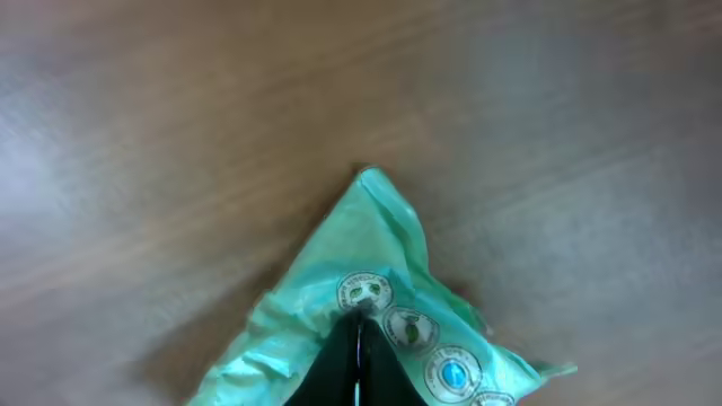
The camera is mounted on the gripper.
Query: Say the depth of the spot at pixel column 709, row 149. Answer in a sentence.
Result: The camera sees the spot at pixel column 709, row 149 at a depth of 4.8 in.
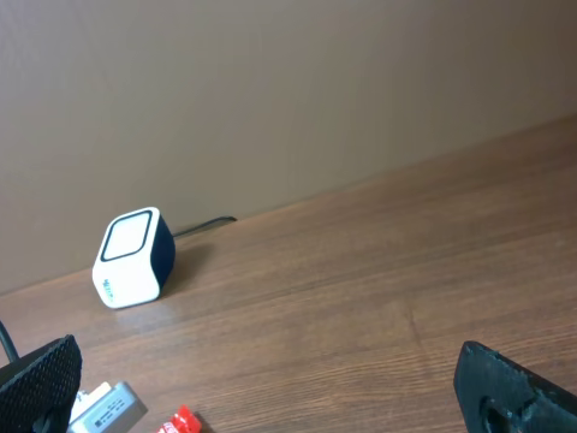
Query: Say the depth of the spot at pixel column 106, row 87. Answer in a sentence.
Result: The camera sees the spot at pixel column 106, row 87 at a depth of 21.4 in.
